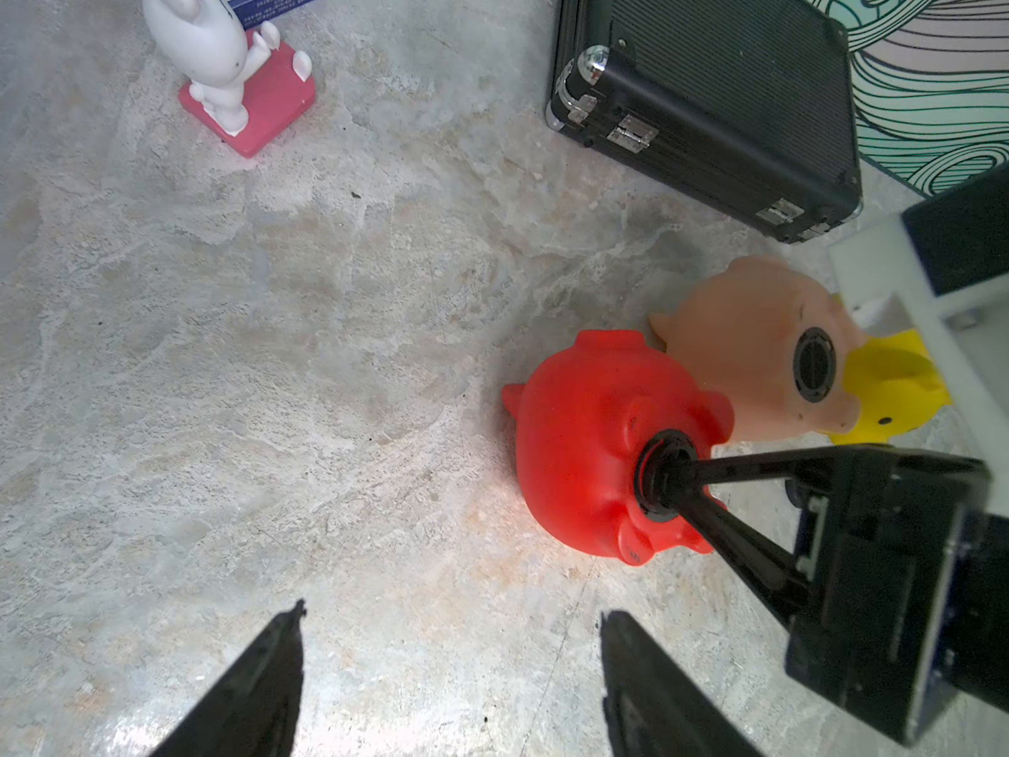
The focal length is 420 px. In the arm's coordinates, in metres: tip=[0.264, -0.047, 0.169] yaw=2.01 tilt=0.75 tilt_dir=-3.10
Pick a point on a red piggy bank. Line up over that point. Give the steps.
Red piggy bank: pixel (607, 392)
Where the gripper would land: (354, 539)
Gap right in the picture ~ 0.110 m
Gap up in the picture ~ 0.071 m
Picture right, in the arm's axes = (cos(yaw), sin(yaw)) = (cos(2.01), sin(2.01)) = (-0.425, 0.905)
Picture up, in the arm's axes = (-sin(yaw), cos(yaw)) = (-0.905, -0.425)
Move = gap right * picture right + gap up * picture up = 0.110 * (-0.425, 0.905) + 0.071 * (-0.905, -0.425) = (-0.111, 0.069) m
New position = tip + move = (0.264, -0.047) + (-0.111, 0.069) = (0.153, 0.022) m
Distance to move = sqrt((-0.111)**2 + 0.069**2) = 0.131 m
Lined up to begin with (within 0.02 m)? 0.131 >= 0.02, so no
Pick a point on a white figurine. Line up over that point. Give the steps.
White figurine: pixel (200, 35)
Where the gripper would land: (354, 539)
Gap right in the picture ~ -0.088 m
Gap up in the picture ~ 0.216 m
Picture right, in the arm's axes = (cos(yaw), sin(yaw)) = (cos(2.01), sin(2.01)) = (-0.425, 0.905)
Picture up, in the arm's axes = (-sin(yaw), cos(yaw)) = (-0.905, -0.425)
Move = gap right * picture right + gap up * picture up = -0.088 * (-0.425, 0.905) + 0.216 * (-0.905, -0.425) = (-0.158, -0.171) m
New position = tip + move = (0.264, -0.047) + (-0.158, -0.171) = (0.106, -0.218) m
Distance to move = sqrt((-0.158)**2 + (-0.171)**2) = 0.233 m
Lined up to begin with (within 0.02 m)? 0.233 >= 0.02, so no
